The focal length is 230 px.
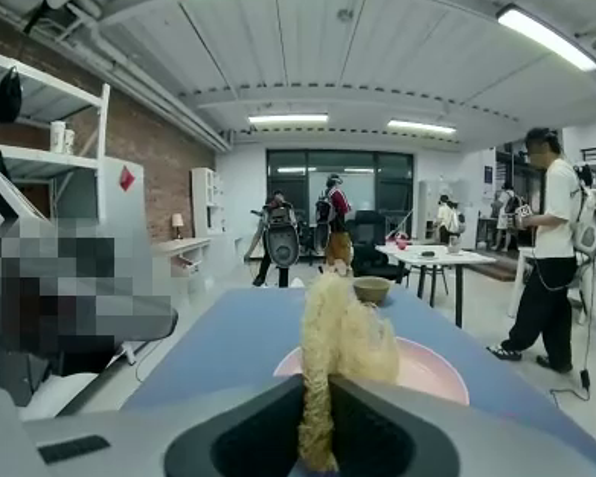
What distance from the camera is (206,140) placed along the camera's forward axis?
3.959 meters

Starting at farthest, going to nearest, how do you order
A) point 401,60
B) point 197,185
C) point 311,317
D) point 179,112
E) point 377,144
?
point 377,144 → point 197,185 → point 179,112 → point 401,60 → point 311,317

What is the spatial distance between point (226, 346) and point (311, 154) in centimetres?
463.9

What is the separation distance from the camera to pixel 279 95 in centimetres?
295.1

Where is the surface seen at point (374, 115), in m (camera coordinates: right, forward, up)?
(1.296, 3.690, 2.199)

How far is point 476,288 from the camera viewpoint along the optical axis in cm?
264.0

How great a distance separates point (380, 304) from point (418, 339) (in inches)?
7.36

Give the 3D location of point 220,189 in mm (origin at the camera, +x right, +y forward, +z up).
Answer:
(-1505, 4360, 954)

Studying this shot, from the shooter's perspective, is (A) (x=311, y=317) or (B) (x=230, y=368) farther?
(B) (x=230, y=368)

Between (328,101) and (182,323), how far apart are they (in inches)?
130.13

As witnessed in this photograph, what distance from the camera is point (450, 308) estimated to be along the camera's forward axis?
2160mm

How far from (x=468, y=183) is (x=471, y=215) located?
735 mm

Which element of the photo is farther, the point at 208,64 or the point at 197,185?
the point at 197,185

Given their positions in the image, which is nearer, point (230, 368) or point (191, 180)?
point (230, 368)

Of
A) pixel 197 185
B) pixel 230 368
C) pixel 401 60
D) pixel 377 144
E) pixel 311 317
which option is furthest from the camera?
pixel 377 144

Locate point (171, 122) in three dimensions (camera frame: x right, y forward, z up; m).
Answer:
(-1.914, 3.118, 1.762)

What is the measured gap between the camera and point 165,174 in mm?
3024

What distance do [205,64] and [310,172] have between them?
9.125 feet

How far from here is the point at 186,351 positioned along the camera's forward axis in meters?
0.386

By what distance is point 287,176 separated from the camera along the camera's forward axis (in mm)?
4679

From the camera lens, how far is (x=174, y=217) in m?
3.188

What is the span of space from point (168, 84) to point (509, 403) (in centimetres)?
391.6

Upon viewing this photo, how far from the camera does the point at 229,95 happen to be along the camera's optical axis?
116.46 inches
